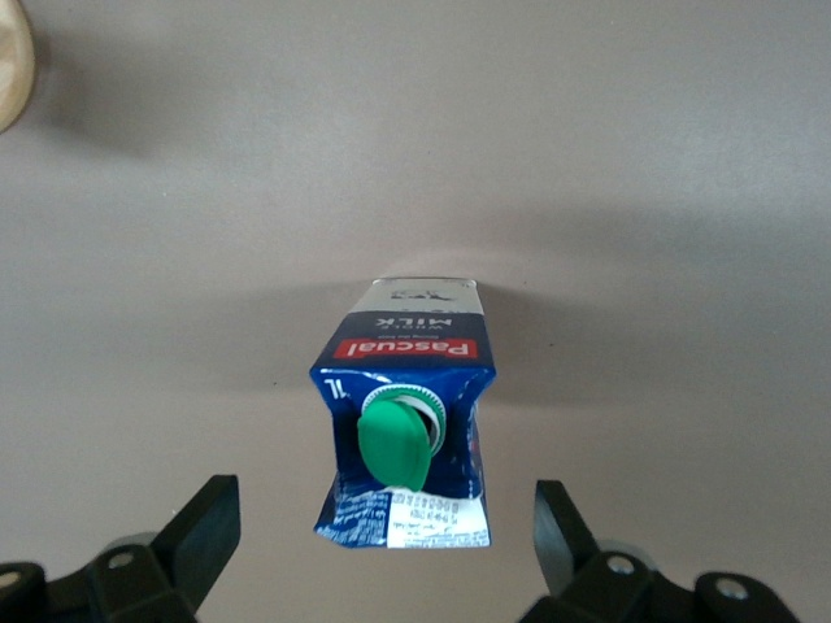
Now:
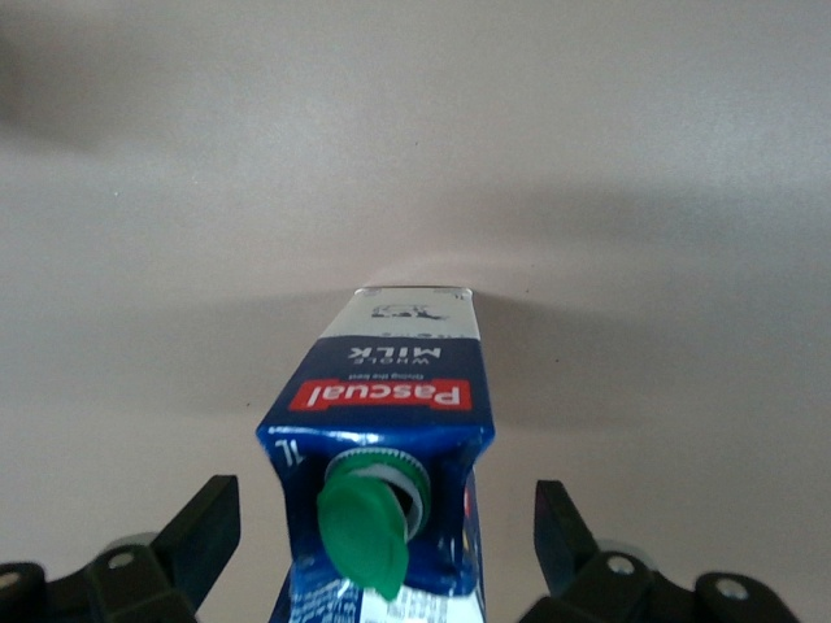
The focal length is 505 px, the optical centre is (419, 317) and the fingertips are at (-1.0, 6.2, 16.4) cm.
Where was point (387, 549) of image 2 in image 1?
[414, 454]
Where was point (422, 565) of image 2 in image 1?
[438, 477]
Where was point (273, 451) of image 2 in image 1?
[322, 387]
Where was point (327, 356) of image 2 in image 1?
[359, 324]
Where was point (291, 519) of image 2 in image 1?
[337, 440]
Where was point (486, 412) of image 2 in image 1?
[489, 360]
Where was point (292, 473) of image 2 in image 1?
[338, 404]
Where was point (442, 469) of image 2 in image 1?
[454, 403]
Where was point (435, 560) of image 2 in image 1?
[449, 472]
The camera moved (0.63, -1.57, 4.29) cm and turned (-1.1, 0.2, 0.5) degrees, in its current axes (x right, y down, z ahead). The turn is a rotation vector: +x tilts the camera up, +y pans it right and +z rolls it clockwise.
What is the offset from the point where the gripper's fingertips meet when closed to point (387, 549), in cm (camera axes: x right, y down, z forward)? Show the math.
Match in image 1: (414, 454)
Lens distortion: small
Without the rotation = (414, 454) rotated by (1.1, -0.2, -0.5) degrees = (413, 444)
Parallax in y = 444 - 549 = -105 px
Pixels from centre = 444 - 317 = 127 px
Depth = (focal length * move down - pixels from centre * move ahead) / parallax = (505 * (-1.57) - 127 * 4.29) / (-105) = (-792.85 - 544.83) / (-105) = -1337.68 / (-105) = 12.7 cm
Right of the camera = (x - centre x) * depth / focal length = (387 - 419) * 12.7 / 505 = -0.8 cm
Down from the camera = (y - centre y) * depth / focal length = (549 - 317) * 12.7 / 505 = 5.8 cm
Offset = (right, down, depth) - fingertips = (-0.8, 5.8, 12.7) - (-1.0, 6.2, 16.4) = (0.2, -0.4, -3.7) cm
Would closing now pinch that exact spot? maybe
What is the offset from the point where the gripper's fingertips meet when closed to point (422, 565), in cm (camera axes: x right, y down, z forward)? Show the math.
Match in image 1: (438, 477)
Lens distortion: small
Without the rotation = (438, 477) rotated by (1.1, -0.2, -0.5) degrees = (437, 466)
Parallax in y = 466 - 565 = -99 px
Pixels from centre = 466 - 317 = 149 px
Depth = (focal length * move down - pixels from centre * move ahead) / parallax = (505 * (-1.57) - 149 * 4.29) / (-99) = (-792.85 - 639.21) / (-99) = -1432.06 / (-99) = 14.5 cm
Right of the camera = (x - centre x) * depth / focal length = (422 - 419) * 14.5 / 505 = 0.1 cm
Down from the camera = (y - centre y) * depth / focal length = (565 - 317) * 14.5 / 505 = 7.1 cm
Offset = (right, down, depth) - fingertips = (0.1, 7.1, 14.5) - (-1.0, 6.2, 16.4) = (1.1, 0.9, -1.9) cm
Would closing now pinch that exact spot? yes
